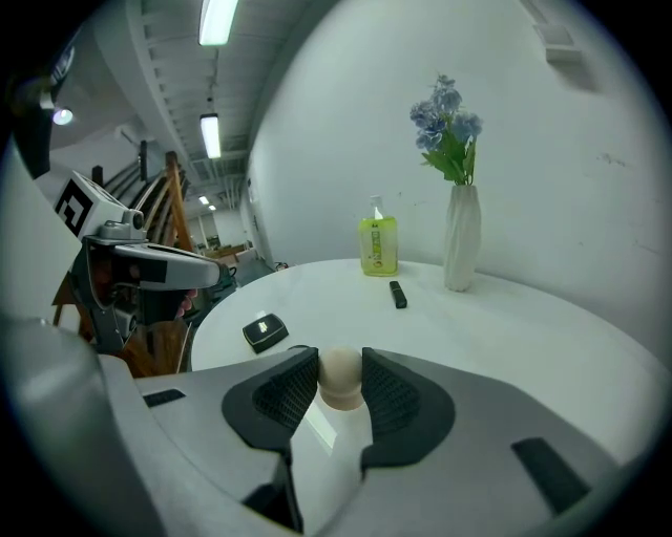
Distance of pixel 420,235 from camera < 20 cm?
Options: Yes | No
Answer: No
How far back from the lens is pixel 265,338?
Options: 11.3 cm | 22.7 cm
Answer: 22.7 cm
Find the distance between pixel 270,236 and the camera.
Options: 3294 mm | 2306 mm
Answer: 2306 mm
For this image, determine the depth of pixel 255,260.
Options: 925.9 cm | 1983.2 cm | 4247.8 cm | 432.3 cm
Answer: 432.3 cm
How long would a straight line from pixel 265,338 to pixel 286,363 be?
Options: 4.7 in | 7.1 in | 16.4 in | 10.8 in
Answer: 7.1 in
